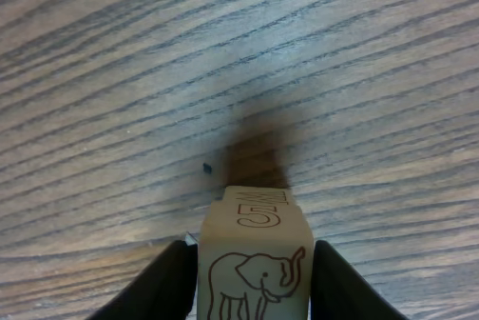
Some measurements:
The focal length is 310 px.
[request] distance from camera to the small wooden cube? (Unit: centimeters) Roughly is fine. Just the number.
[reply] 8
